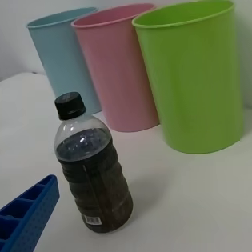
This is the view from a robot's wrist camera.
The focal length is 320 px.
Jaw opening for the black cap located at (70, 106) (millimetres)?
Approximately 30 millimetres.
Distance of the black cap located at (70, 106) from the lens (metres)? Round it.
Roughly 0.35 metres.
